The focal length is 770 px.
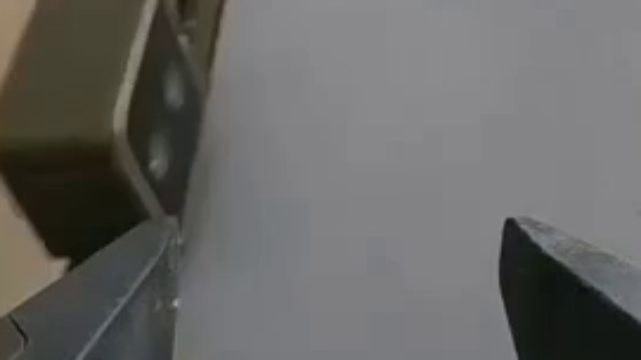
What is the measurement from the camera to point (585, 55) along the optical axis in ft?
0.70

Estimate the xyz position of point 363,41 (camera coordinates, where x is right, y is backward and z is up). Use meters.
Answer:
(0.012, -0.221, 0.040)

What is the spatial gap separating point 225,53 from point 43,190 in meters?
0.09

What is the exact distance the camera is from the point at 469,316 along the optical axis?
171 mm

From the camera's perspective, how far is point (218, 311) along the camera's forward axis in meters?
0.17

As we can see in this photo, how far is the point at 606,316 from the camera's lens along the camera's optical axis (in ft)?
0.27

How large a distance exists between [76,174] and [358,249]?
0.07 meters

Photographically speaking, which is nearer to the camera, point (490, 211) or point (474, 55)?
point (490, 211)

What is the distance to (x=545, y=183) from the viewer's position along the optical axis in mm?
190

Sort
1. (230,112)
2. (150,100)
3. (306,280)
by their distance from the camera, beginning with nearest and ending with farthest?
(150,100), (306,280), (230,112)

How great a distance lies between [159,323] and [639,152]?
0.469ft

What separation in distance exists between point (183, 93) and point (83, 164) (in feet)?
0.14

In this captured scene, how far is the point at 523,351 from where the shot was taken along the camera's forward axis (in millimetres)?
102

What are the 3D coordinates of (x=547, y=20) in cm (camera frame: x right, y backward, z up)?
(6.5, -22.2, 4.6)

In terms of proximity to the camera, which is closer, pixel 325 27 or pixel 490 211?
pixel 490 211

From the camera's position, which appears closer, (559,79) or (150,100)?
(150,100)

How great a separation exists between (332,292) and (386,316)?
0.01m

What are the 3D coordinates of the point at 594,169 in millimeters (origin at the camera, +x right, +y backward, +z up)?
(67, -192, 3)

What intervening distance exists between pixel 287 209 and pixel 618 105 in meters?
0.09

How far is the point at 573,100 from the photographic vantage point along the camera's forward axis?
0.20 metres

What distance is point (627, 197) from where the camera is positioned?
186 millimetres

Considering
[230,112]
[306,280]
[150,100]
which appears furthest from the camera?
[230,112]

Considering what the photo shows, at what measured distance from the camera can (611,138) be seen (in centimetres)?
19.7
